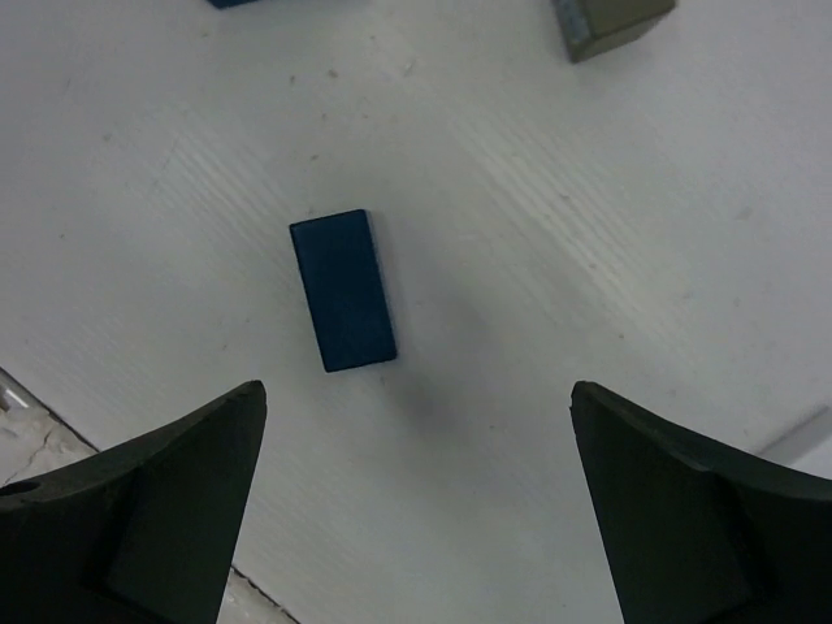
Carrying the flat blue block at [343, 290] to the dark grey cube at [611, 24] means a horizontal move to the right in the frame.
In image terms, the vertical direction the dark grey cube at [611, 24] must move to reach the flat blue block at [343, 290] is down.
